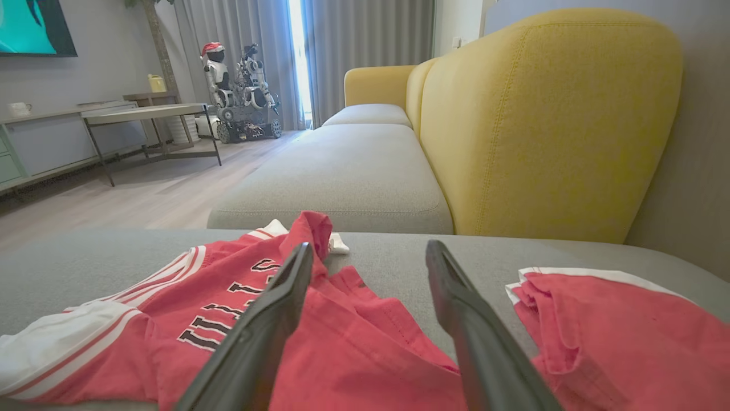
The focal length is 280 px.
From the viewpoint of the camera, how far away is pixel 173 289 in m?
0.272

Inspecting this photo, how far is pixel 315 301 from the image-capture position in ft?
0.649

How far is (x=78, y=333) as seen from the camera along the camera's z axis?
212 mm

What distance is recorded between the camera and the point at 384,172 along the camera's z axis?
0.735 meters

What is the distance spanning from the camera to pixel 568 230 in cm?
51.5

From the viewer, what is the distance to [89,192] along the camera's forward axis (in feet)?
5.860

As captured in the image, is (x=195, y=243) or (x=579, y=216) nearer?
(x=195, y=243)

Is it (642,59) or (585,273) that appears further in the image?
(642,59)

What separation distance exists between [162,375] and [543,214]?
574mm

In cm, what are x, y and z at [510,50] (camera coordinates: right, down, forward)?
(22.6, -27.8, 43.1)

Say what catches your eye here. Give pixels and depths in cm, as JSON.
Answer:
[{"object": "low table", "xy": [148, 112], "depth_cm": 178.9}, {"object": "yellow backrest", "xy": [542, 125], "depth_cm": 43.9}, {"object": "garment", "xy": [228, 302], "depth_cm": 26.9}]

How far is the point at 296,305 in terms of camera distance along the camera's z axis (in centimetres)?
8.7

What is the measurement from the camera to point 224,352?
0.063m

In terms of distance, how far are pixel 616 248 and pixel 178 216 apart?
65.24 inches

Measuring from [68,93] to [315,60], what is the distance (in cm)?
234.5

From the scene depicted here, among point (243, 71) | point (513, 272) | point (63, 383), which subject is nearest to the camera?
point (63, 383)

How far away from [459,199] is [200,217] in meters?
1.292

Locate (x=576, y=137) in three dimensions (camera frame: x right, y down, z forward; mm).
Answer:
(336, -144, 438)
